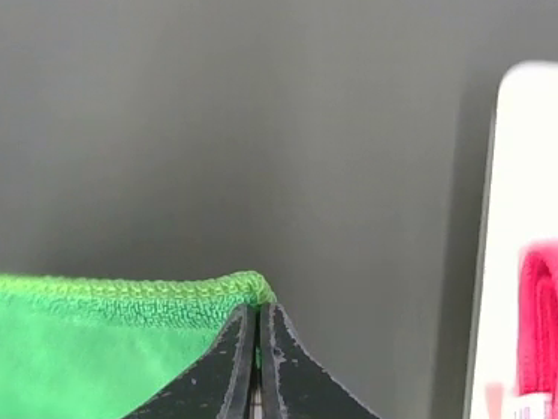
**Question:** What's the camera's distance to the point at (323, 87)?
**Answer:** 357 mm, roughly.

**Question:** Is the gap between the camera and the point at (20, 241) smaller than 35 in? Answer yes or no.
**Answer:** Yes

